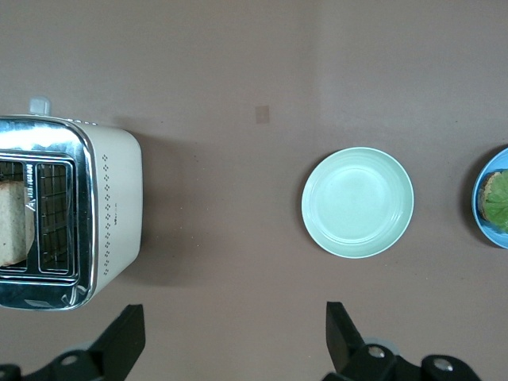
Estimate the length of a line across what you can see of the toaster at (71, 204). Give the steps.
Physical size: about 24.3 cm
Opposite edges: (71, 119), (71, 309)
Size in the image = 309 - 119 = 190 px
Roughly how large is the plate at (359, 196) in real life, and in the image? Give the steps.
Physical size: about 19.8 cm
Opposite edges: (302, 202), (413, 202)
Size in the image = 413 - 302 = 111 px
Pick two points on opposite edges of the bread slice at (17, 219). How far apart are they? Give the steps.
Physical size: about 10.2 cm
Opposite edges: (17, 181), (17, 262)
Size in the image = 262 - 181 = 81 px
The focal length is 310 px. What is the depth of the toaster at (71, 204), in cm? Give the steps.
Depth = focal length * physical size / size in the image = 310 * 24.3 / 190 = 39.6 cm
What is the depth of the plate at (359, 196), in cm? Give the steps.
Depth = focal length * physical size / size in the image = 310 * 19.8 / 111 = 55.3 cm
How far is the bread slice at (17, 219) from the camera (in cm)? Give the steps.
Depth = focal length * physical size / size in the image = 310 * 10.2 / 81 = 39.0 cm
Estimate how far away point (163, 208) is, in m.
0.56
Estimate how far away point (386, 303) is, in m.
0.59
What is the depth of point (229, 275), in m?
0.58
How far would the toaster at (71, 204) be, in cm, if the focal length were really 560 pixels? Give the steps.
Depth = focal length * physical size / size in the image = 560 * 24.3 / 190 = 71.6 cm
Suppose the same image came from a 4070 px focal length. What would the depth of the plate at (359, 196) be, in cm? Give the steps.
Depth = focal length * physical size / size in the image = 4070 * 19.8 / 111 = 726.0 cm
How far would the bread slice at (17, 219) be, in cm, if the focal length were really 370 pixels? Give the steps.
Depth = focal length * physical size / size in the image = 370 * 10.2 / 81 = 46.6 cm
